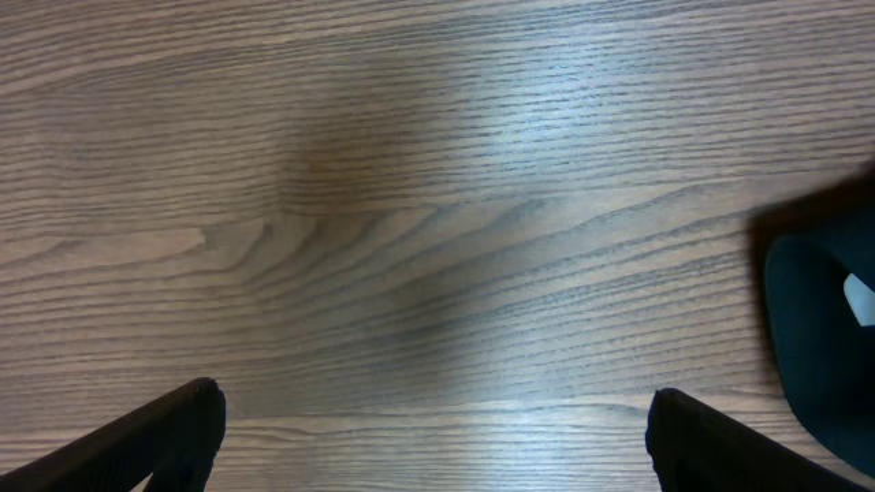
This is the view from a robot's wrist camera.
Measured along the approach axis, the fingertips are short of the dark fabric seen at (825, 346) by 12.2cm.
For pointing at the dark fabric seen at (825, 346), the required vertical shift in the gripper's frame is down.
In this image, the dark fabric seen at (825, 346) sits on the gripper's right.
